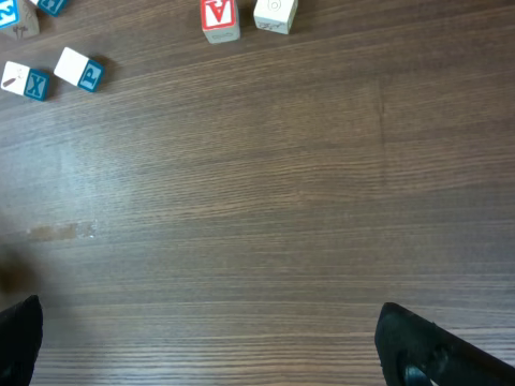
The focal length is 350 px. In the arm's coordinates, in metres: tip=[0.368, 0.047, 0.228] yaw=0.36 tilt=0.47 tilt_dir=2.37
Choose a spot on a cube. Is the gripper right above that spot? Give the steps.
Cube: pixel (82, 71)
Spot straight below the gripper: (264, 227)
Gap right in the picture ≈ -0.175 m
Gap up in the picture ≈ 0.150 m
Picture right, in the arm's axes = (cos(yaw), sin(yaw)) = (cos(0.36), sin(0.36)) = (0.936, 0.352)
Picture up, in the arm's axes = (-sin(yaw), cos(yaw)) = (-0.352, 0.936)
Move = gap right · picture right + gap up · picture up = -0.175 · (0.936, 0.352) + 0.150 · (-0.352, 0.936) = (-0.217, 0.079) m
New position = tip + move = (0.368, 0.047) + (-0.217, 0.079) = (0.151, 0.126) m
Length of the move = √((-0.217)² + 0.079²) = 0.231 m
Lined up (within 0.02 m)? 0.231 ≥ 0.02, so no
